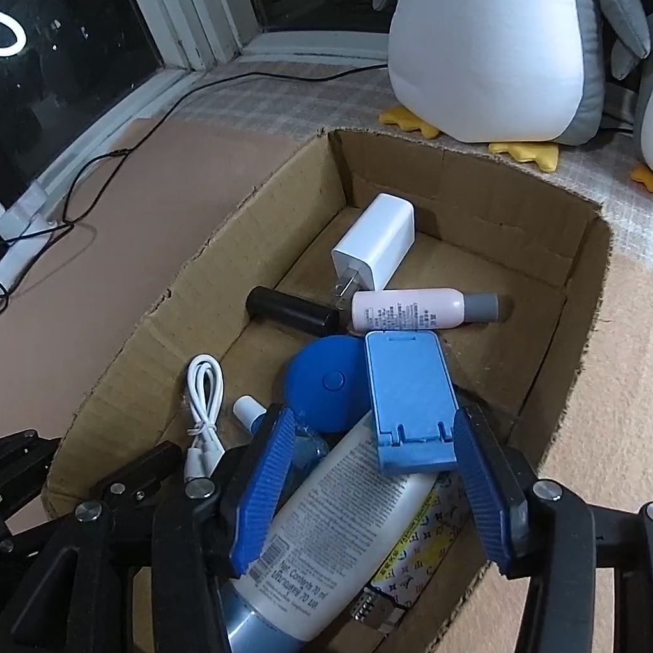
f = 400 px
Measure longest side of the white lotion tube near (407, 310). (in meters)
0.072 m
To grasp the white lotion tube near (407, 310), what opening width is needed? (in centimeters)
1.9 cm
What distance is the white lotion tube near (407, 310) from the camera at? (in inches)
7.4 in
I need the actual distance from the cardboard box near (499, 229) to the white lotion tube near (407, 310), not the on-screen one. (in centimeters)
7.1 cm
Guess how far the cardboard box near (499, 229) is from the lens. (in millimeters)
205 mm
